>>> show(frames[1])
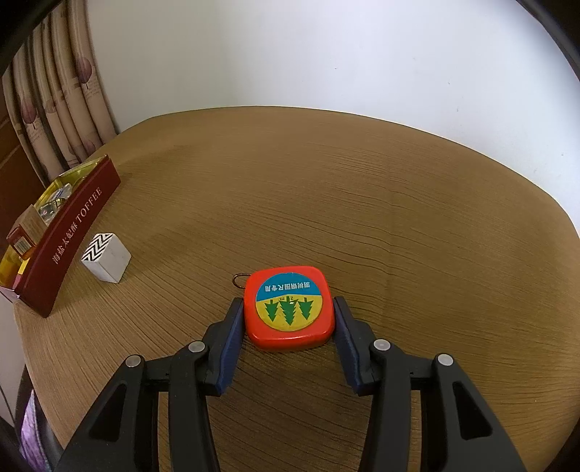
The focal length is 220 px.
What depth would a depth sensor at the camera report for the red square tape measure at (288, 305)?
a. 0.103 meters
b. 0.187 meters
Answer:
a
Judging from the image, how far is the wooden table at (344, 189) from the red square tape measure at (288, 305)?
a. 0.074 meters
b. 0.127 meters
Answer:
b
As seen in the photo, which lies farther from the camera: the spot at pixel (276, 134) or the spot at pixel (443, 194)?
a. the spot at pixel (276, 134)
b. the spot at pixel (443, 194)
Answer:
a
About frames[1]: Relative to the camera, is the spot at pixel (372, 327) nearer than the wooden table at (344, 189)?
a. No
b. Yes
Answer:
b
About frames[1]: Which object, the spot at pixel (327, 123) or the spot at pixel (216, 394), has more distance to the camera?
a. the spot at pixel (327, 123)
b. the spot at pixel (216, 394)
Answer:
a
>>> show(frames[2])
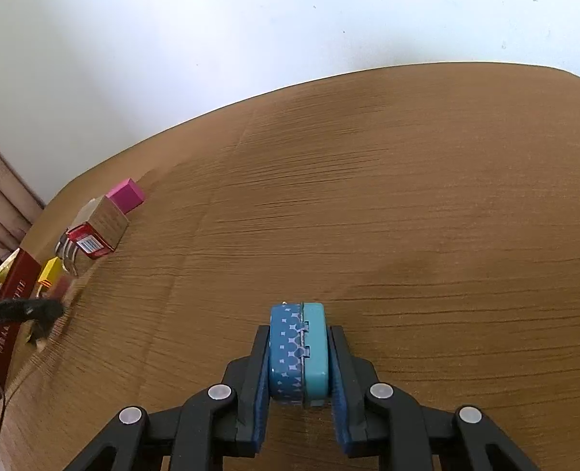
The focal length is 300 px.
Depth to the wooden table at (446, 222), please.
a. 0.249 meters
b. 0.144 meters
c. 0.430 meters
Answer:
b
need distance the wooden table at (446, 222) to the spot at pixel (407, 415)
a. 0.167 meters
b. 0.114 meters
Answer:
b
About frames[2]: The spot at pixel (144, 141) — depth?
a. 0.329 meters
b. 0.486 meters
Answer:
b
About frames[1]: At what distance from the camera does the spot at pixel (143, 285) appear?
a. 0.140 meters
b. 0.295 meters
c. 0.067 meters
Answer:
a
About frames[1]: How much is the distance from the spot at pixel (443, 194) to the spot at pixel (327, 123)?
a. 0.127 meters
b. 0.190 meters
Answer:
b
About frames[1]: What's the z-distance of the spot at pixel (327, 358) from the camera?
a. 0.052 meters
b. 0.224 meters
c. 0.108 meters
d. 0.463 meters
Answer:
c
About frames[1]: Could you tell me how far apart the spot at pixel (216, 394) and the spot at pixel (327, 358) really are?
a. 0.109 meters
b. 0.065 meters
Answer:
b
